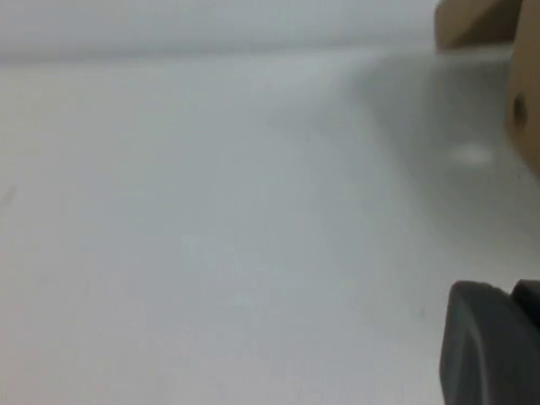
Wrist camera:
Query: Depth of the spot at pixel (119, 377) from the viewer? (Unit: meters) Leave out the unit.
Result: 0.349
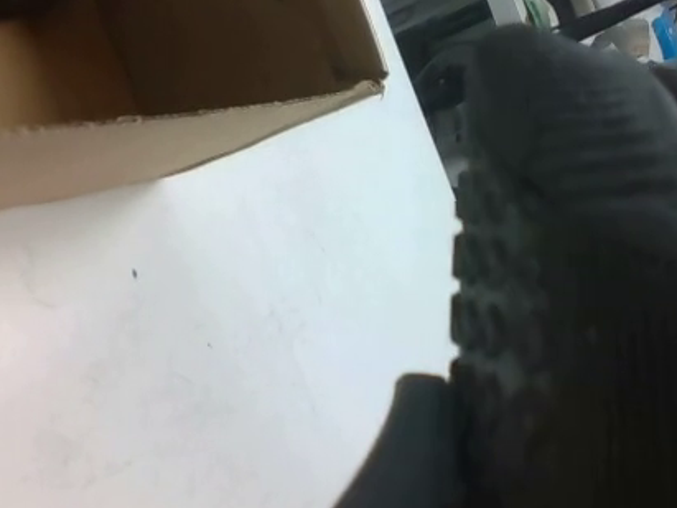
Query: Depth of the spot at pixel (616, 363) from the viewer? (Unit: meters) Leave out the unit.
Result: 0.088
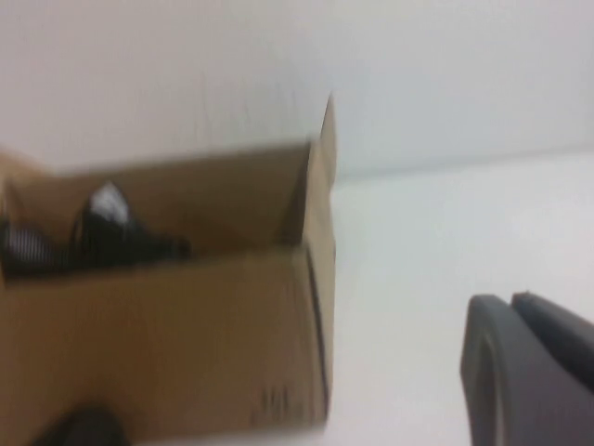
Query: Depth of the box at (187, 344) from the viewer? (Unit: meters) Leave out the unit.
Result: 0.369
